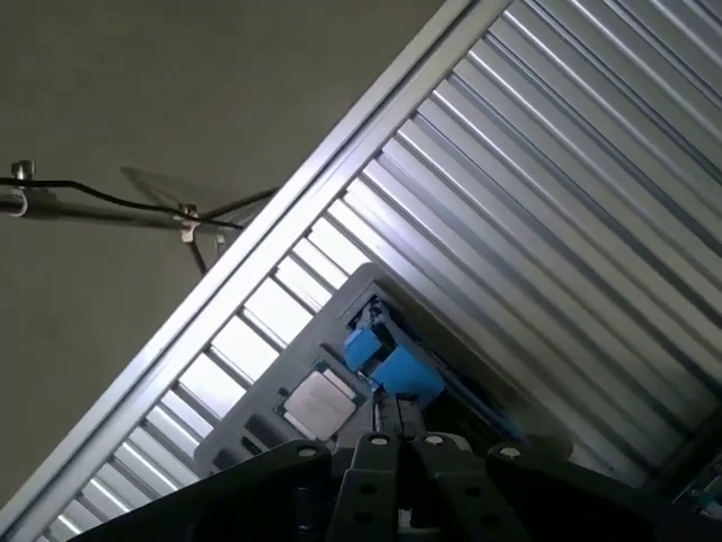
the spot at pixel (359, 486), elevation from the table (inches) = 10.0
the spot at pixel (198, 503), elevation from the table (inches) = 10.3
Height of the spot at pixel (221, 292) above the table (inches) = 0.0
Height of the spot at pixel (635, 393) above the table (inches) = 0.0
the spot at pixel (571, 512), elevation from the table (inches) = 9.9
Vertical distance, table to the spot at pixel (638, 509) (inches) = 10.3
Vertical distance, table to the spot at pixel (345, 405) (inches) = 0.8
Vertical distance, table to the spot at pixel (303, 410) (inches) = 0.9
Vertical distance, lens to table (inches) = 13.3
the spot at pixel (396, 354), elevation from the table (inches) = 6.2
